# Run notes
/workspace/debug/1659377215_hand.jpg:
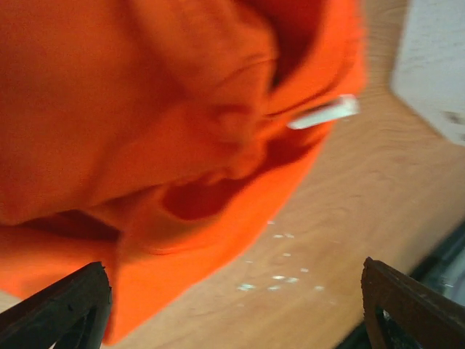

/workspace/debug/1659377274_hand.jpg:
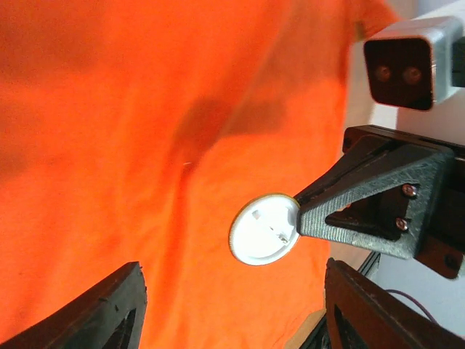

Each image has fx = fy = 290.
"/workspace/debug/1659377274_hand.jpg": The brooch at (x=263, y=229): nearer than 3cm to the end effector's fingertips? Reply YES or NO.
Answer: NO.
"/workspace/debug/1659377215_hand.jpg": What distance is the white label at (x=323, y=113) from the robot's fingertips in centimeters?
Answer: 7.4cm.
